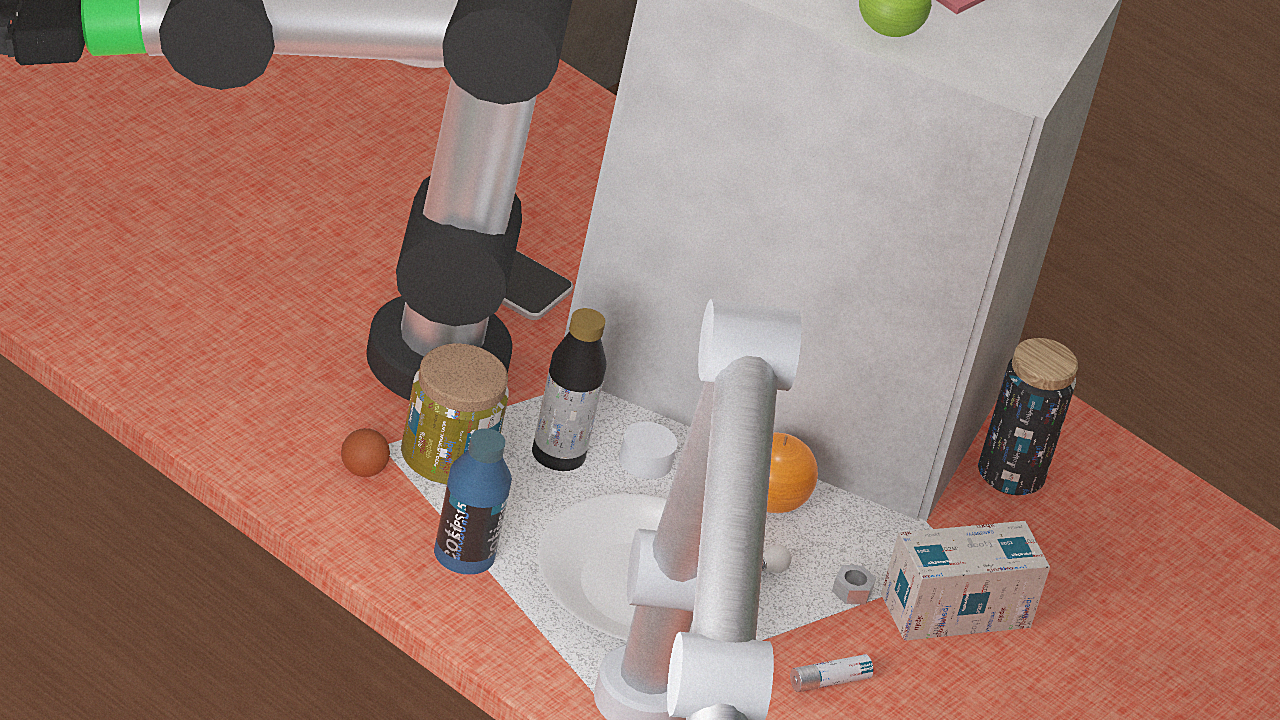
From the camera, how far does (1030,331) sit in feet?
19.06

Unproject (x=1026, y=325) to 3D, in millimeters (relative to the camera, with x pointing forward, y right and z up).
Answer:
(5819, 497, 44)

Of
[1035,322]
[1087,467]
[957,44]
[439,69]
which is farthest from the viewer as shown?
[1035,322]

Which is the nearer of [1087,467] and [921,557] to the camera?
[921,557]

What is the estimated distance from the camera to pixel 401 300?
4106 mm

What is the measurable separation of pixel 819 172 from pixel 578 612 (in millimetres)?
430

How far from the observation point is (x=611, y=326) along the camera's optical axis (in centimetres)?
406.7

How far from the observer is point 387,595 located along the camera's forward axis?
151.88 inches

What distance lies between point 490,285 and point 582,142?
454 millimetres

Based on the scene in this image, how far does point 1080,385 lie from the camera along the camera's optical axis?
5.74m

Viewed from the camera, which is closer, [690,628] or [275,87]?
[690,628]

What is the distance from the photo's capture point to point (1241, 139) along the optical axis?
20.403ft

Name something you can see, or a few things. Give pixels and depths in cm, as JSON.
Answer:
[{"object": "ball", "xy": [365, 452], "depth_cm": 393.8}, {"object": "bulb", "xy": [776, 559], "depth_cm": 395.0}]

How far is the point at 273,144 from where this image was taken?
430.5cm

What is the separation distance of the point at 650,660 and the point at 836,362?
1.257 feet

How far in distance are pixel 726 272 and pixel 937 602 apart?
1.137 ft

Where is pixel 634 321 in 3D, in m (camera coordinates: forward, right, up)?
(4.053, -0.005, 0.034)

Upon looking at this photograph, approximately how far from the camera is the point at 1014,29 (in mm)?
3860
